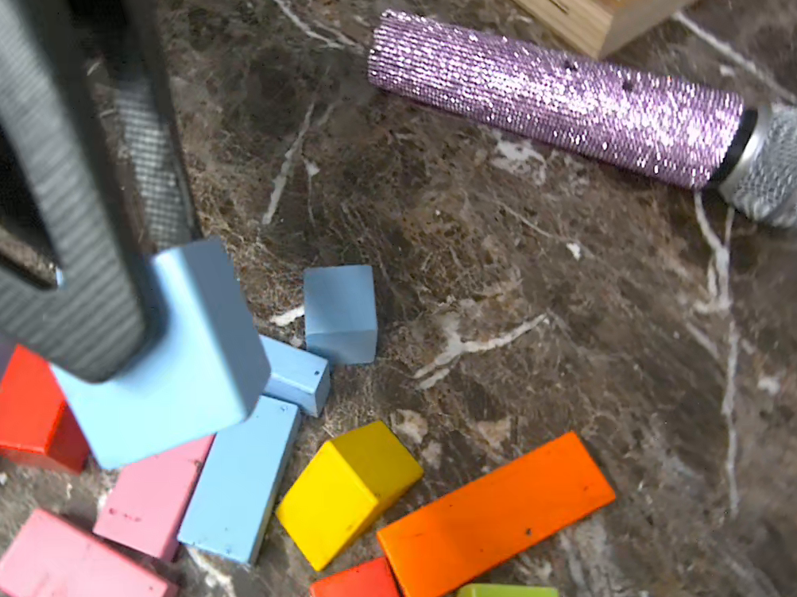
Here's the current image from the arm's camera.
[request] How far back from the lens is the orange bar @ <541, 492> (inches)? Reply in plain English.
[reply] The estimated depth of the orange bar @ <541, 492> from the camera is 8.1 in.
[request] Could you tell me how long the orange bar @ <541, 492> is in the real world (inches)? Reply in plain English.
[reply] At its longest, the orange bar @ <541, 492> measures roughly 3.5 in.
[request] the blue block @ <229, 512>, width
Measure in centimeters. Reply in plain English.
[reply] From the image, the width of the blue block @ <229, 512> is estimated at 3.0 cm.
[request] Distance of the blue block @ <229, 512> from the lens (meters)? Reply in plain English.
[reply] The depth of the blue block @ <229, 512> is 0.201 m.
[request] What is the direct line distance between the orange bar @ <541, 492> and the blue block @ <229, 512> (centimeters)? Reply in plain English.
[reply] Straight-line distance, the orange bar @ <541, 492> to the blue block @ <229, 512>: 11.9 cm.
